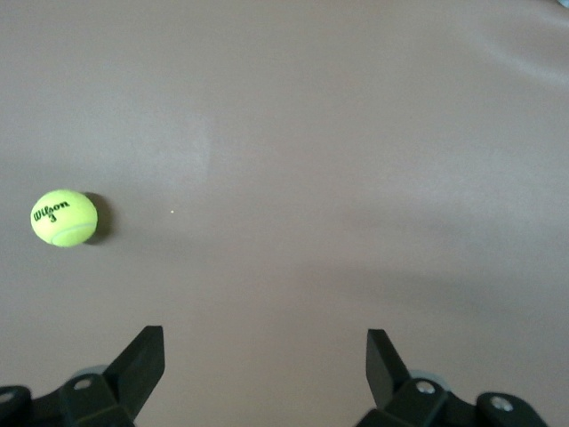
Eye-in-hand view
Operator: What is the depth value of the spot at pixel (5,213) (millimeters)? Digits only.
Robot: 454
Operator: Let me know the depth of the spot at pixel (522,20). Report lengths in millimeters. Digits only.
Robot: 408
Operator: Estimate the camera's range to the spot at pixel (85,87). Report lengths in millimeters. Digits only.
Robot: 434
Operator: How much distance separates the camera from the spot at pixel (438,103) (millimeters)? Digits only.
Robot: 421
